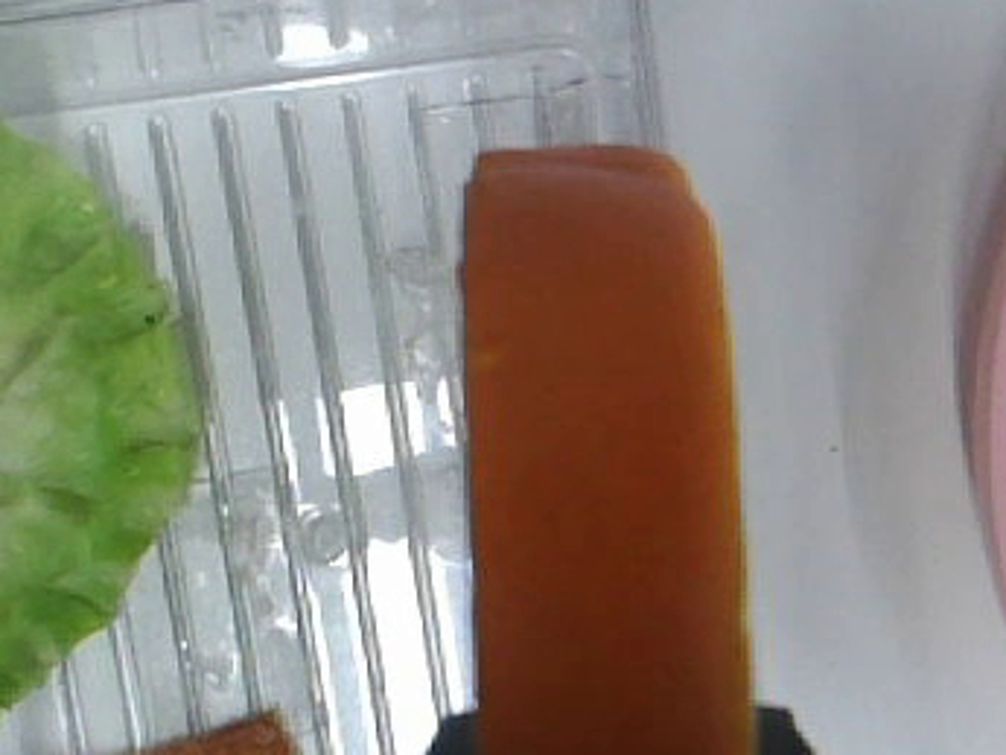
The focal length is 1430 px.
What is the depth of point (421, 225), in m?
0.252
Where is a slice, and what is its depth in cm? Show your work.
Pixel: (616, 724)
Endpoints: (480, 676), (748, 667)
Apparent size = sqrt((748 - 480)^2 + (676 - 667)^2) = 268 px
Actual size: about 1.7 cm
Distance = focal length * actual size / apparent size = 1430 * 1.7 / 268 = 9.1 cm
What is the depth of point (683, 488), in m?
0.092
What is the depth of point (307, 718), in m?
0.262
